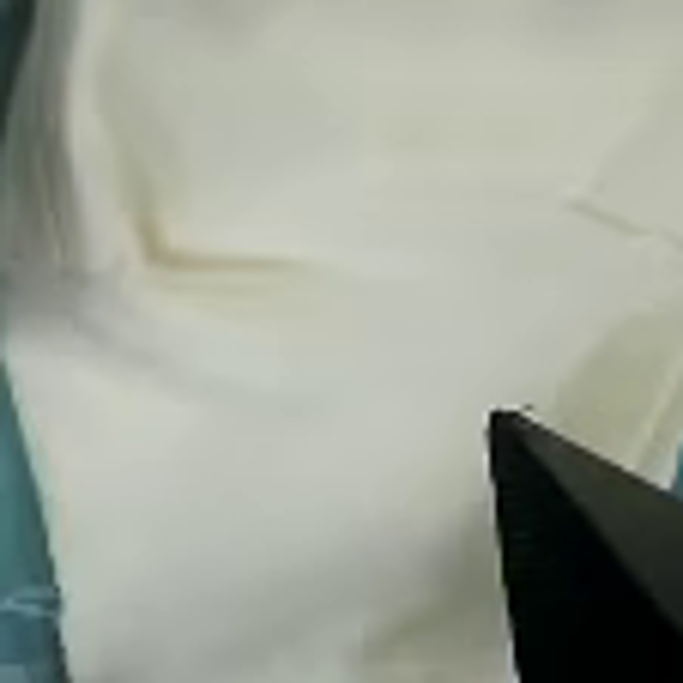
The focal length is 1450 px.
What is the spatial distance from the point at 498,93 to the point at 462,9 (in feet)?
0.07

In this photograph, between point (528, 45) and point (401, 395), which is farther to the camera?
point (401, 395)

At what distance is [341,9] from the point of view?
18.7cm

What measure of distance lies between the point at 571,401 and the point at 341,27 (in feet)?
0.51

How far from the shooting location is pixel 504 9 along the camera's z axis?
0.673 feet

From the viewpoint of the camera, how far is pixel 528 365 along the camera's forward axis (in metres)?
0.30

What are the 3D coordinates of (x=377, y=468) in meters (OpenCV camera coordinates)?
(0.007, 0.026, 0.302)

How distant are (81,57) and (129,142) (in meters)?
0.02

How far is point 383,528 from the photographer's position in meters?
0.33

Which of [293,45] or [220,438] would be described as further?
[220,438]

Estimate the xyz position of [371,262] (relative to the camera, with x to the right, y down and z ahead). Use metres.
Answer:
(0.005, -0.013, 0.238)

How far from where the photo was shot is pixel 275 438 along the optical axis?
26.9cm

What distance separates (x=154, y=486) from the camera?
257 millimetres

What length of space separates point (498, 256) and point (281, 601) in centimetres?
10.8

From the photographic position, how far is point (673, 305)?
318mm

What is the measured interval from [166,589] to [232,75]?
138 mm

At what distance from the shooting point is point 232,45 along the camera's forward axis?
18.1 cm

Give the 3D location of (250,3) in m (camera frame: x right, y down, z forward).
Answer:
(-0.011, -0.042, 0.177)

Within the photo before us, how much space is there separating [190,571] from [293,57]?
0.444ft

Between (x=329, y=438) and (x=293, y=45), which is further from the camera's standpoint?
(x=329, y=438)

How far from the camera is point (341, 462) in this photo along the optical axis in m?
0.29
